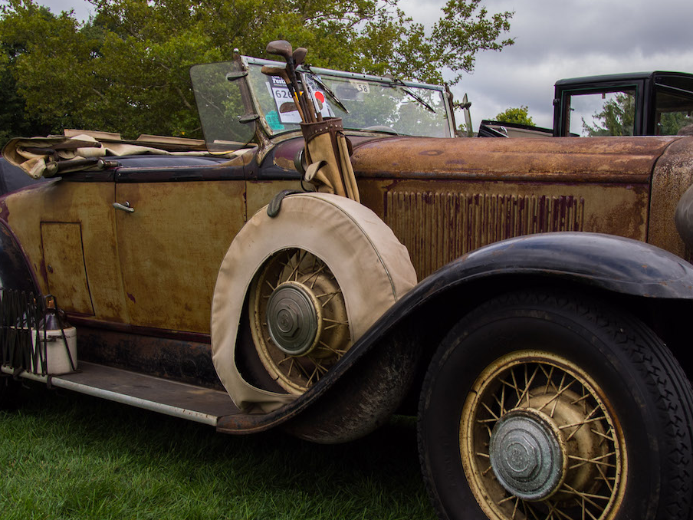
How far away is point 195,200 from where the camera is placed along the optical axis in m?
3.34

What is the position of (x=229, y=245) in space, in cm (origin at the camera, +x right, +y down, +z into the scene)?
(-49, -6, 321)

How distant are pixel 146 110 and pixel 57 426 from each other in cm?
1072

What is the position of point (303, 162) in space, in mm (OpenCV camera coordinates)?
(-164, -369, 2917)

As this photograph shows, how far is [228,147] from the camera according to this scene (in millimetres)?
3989

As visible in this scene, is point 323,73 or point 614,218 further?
point 323,73

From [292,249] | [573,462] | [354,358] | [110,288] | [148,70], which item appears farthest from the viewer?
[148,70]

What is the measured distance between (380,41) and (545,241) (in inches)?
491

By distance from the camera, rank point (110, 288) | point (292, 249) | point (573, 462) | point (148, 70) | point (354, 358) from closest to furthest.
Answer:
1. point (573, 462)
2. point (354, 358)
3. point (292, 249)
4. point (110, 288)
5. point (148, 70)

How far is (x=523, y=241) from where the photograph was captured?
2.08m

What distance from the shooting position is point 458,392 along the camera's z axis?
2.17 meters

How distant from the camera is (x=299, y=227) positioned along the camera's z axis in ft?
8.74

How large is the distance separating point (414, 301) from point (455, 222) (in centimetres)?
63

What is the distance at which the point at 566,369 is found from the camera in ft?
6.52

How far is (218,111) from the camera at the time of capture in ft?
13.6

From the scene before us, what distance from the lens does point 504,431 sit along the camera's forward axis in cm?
205

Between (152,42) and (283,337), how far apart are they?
1095 cm

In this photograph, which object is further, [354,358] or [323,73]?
[323,73]

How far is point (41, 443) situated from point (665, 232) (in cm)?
274

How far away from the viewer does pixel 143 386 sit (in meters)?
3.36

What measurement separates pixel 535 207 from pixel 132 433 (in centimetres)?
221

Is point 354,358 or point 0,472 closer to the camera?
point 354,358

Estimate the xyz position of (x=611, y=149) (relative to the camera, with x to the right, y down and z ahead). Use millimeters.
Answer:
(865, -361, 2469)
